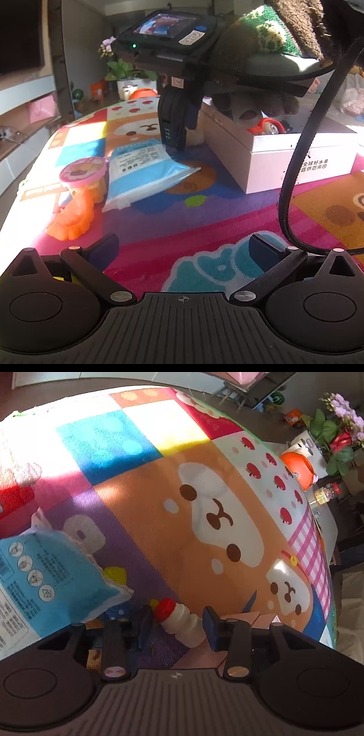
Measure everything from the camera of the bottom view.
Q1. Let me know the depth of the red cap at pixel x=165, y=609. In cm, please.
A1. 15.2 centimetres from the camera.

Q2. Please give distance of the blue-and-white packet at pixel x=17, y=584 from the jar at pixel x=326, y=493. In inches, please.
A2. Somewhere around 45.6 inches.

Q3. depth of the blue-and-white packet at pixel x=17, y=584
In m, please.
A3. I'd estimate 0.084 metres.

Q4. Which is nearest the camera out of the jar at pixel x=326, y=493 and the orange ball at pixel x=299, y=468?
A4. The orange ball, I think.

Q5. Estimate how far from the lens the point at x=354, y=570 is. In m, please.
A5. It's roughly 1.336 metres from the lens.

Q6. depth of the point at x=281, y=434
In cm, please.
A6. Its depth is about 230.7 centimetres.

